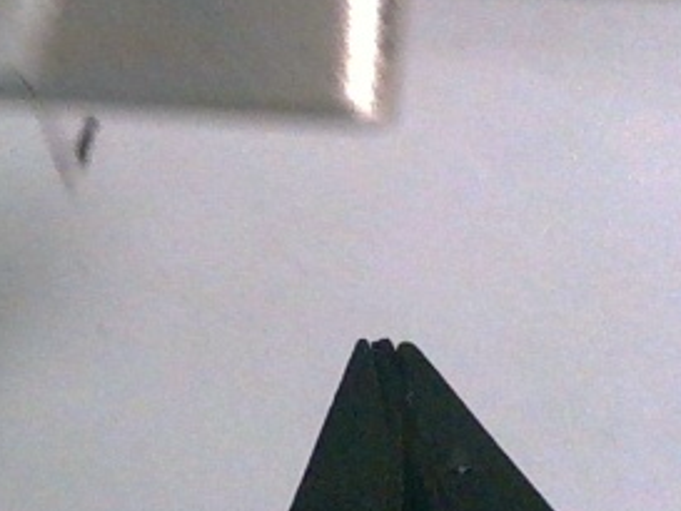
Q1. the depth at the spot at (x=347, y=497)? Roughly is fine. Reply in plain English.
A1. 8 cm.

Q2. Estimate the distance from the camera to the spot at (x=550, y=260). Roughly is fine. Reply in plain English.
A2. 25 cm from the camera.

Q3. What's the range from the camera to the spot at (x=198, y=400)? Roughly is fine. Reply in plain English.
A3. Its depth is about 24 cm.

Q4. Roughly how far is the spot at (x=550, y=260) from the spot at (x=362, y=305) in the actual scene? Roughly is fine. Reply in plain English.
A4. Best guess: 5 cm.

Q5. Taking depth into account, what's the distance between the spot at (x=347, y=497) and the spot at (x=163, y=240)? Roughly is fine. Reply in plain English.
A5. It's about 18 cm.

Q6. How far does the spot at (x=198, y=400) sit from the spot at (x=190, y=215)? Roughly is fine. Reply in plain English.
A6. I get 5 cm.

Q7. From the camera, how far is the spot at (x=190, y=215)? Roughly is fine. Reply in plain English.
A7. It's roughly 25 cm from the lens.

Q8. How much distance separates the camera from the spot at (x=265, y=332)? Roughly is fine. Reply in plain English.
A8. The depth is 24 cm.

